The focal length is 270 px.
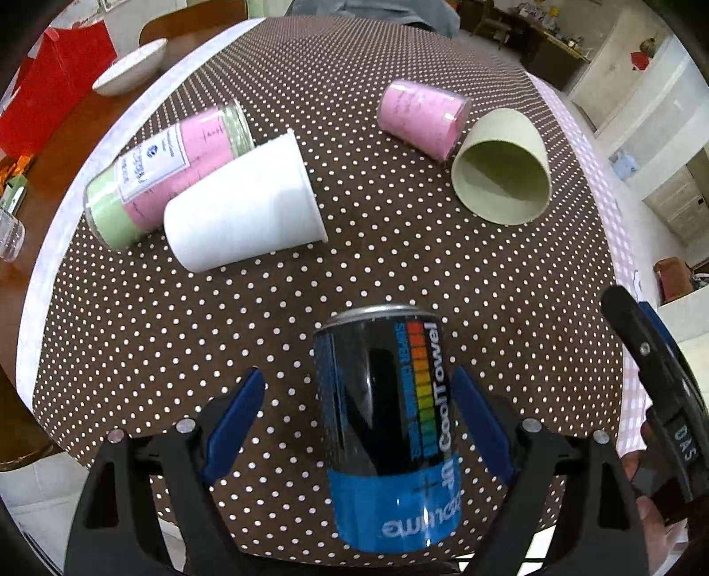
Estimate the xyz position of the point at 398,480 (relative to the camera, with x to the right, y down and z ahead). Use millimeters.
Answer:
(16, 69, 85)

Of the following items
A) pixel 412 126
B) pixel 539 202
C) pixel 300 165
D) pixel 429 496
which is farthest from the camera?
pixel 412 126

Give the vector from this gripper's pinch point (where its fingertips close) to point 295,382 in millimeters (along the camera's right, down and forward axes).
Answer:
(-35, 15, 20)

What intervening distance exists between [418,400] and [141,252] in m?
0.218

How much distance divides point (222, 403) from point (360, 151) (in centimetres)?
21.1

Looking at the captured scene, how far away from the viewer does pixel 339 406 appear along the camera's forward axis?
102mm

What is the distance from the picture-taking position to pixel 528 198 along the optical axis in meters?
0.180

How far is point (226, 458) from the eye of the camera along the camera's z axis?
69mm

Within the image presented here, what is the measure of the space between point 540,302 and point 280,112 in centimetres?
29.7

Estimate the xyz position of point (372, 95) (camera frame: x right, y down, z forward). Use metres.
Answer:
(0.018, -0.222, 0.241)

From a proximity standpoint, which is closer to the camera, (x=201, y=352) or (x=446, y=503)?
(x=446, y=503)

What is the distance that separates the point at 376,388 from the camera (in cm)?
9.7

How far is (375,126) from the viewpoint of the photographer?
223 millimetres

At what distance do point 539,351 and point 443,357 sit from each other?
0.123m

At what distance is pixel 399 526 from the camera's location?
7.7 cm

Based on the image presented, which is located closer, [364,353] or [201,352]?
[364,353]

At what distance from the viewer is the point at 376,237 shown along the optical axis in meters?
0.186

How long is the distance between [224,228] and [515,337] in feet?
0.665

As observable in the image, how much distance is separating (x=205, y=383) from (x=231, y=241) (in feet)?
0.288

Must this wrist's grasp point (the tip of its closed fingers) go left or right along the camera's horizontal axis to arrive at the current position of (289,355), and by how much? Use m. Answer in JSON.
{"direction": "left", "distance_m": 0.039}

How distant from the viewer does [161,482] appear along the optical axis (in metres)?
0.114

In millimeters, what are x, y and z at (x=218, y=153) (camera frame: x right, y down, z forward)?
(-85, -88, 135)

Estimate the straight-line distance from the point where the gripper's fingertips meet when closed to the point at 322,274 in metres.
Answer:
0.068

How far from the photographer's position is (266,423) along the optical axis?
0.140 metres

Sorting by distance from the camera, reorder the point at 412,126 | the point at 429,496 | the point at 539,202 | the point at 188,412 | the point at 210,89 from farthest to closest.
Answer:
the point at 210,89, the point at 412,126, the point at 539,202, the point at 188,412, the point at 429,496

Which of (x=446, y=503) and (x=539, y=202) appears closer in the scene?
(x=446, y=503)

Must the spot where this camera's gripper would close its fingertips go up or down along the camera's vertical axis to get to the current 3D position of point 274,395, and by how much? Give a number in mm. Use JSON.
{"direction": "down", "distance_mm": 22}
